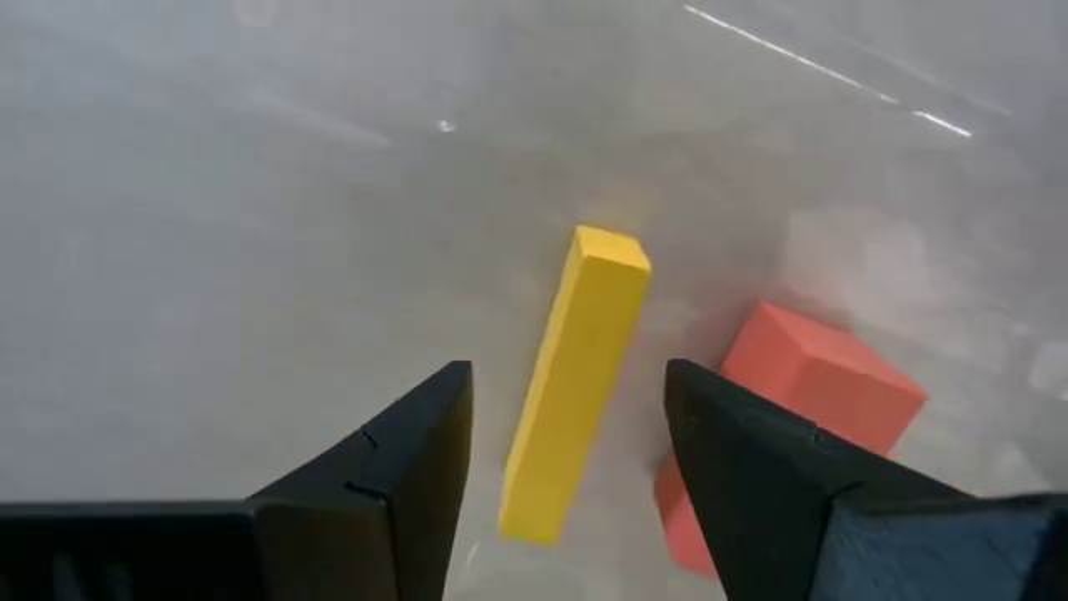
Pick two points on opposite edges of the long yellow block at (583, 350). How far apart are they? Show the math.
Physical size ≈ 7.6 cm
Endpoints: (528, 541), (618, 233)
Size in pixels = √((618 - 528)² + (541 - 233)²) = 321 px
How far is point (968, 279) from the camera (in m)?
0.122
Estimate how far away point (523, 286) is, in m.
0.132
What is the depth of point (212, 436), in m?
0.156
